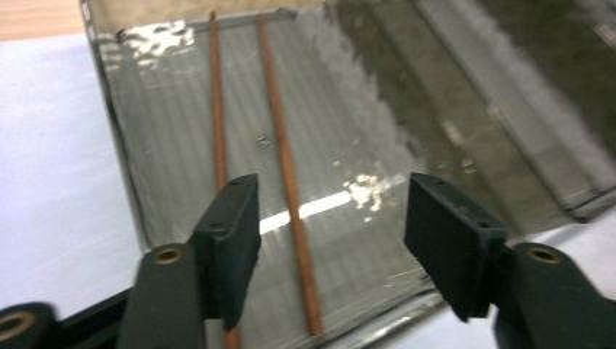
Is the camera more than 50 cm away from the point at (270, 41)? Nope.
Is the camera more than 11 cm away from the point at (228, 108)? Yep.
Is the camera more than 20 cm away from the point at (342, 333)? Nope.
Is the camera more than 9 cm away from the point at (16, 288)? Yep.
Is the camera more than 10 cm away from the point at (475, 89)? Yep.
Is the camera more than 10 cm away from the point at (263, 323)? Yep.
What's the camera's distance to the point at (82, 233) (centimetres)? Roughly 17.9 cm.
